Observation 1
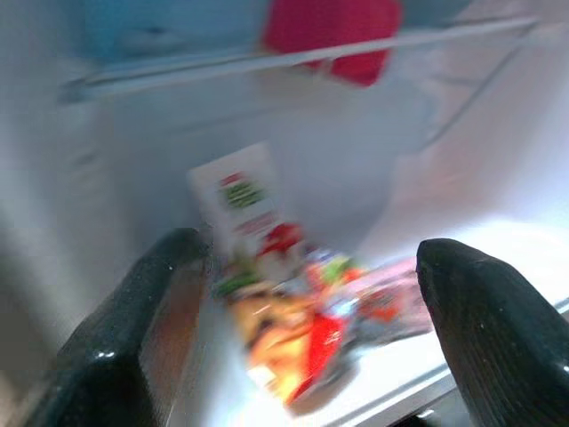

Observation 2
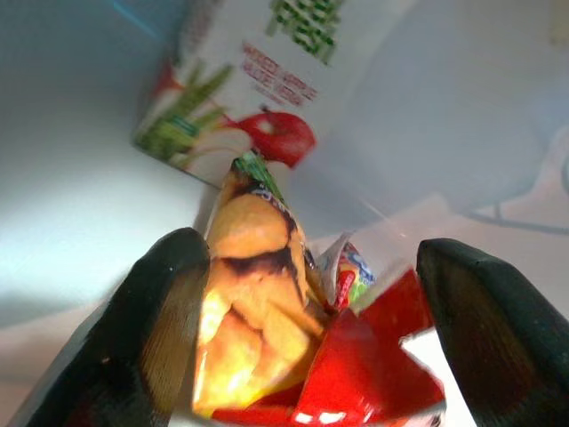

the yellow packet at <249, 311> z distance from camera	10 centimetres
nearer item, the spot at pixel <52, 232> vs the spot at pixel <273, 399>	The spot at pixel <273, 399>
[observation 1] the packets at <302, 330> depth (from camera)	23 centimetres
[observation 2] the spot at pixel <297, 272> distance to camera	11 centimetres
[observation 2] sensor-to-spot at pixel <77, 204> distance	13 centimetres
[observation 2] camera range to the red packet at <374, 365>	10 centimetres
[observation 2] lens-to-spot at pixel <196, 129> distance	14 centimetres
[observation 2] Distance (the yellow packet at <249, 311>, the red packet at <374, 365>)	4 centimetres
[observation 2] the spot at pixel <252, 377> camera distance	9 centimetres
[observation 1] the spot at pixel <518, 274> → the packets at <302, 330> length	18 centimetres
